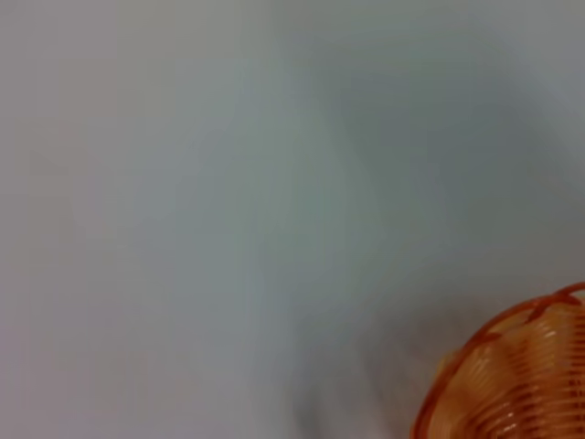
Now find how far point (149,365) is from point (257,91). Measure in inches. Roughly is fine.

5 in.

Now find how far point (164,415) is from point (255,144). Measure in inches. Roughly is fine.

5 in.

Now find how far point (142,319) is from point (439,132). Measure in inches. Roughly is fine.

6 in.

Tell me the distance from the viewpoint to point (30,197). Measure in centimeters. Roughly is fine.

23 cm.

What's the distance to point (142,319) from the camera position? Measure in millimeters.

216 mm.

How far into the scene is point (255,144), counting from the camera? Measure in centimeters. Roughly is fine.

25 cm.

